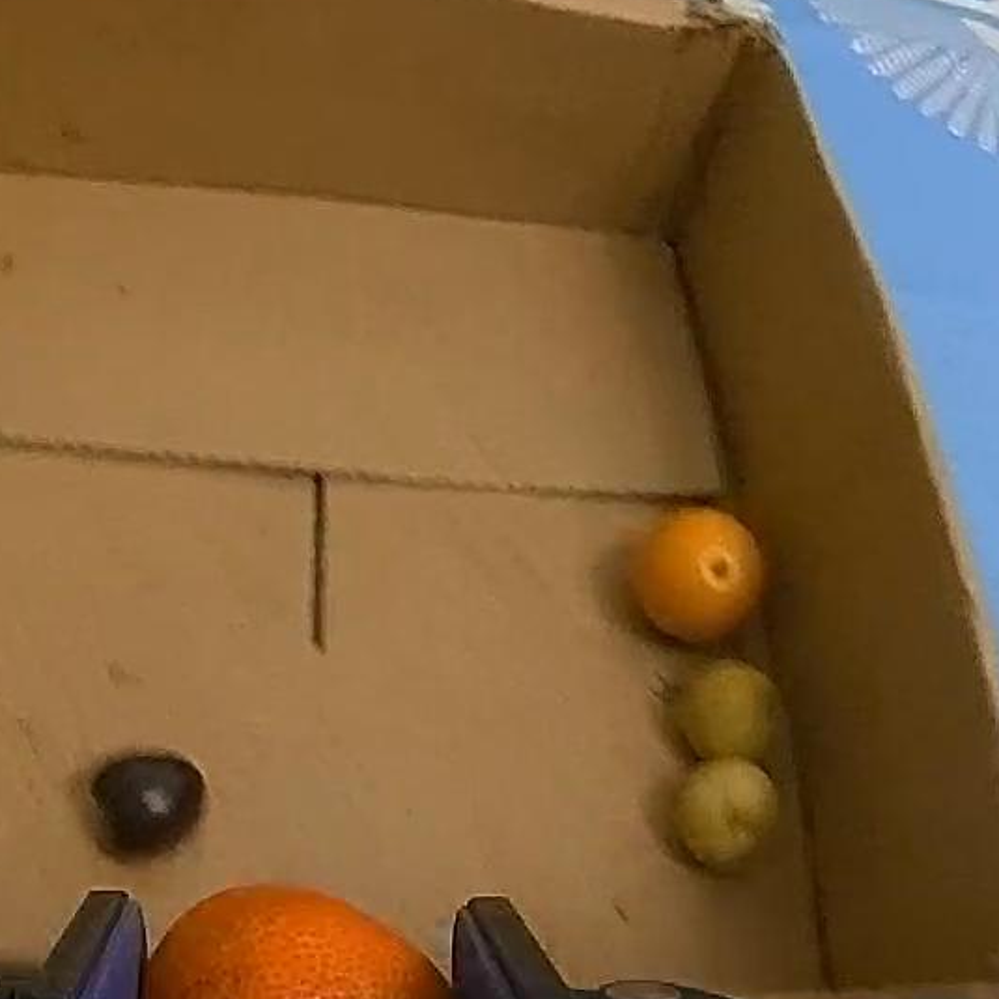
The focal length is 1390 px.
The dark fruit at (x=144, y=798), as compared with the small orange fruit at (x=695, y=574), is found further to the left in the image.
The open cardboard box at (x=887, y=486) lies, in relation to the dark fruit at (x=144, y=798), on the right side of it in the image.
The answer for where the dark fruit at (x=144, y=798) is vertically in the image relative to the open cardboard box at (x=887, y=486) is down.
